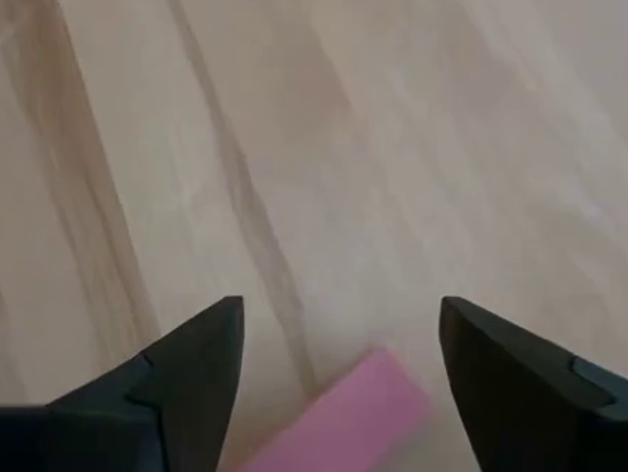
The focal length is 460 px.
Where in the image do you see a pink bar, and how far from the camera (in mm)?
(332, 430), 133 mm

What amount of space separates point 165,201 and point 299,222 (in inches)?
1.94

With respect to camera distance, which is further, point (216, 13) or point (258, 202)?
point (216, 13)

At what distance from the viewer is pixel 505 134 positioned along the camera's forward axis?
0.584ft

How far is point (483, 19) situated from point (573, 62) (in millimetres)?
41

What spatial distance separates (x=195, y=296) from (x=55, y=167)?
73mm

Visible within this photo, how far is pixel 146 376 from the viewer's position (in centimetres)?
6.6

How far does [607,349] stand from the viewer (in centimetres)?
15.7

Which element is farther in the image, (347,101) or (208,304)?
(347,101)

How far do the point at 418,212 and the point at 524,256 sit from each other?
1.58 inches

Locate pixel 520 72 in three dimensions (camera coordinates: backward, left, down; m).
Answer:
(-0.187, -0.083, -0.066)

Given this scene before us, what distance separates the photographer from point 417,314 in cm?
15.7

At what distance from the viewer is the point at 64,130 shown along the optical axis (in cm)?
17.0

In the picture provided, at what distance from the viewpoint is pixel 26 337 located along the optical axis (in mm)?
149

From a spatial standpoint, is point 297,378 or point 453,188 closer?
point 297,378

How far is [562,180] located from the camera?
0.570ft

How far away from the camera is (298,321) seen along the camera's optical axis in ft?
0.507

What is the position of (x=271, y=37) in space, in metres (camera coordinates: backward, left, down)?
(-0.186, 0.018, -0.081)
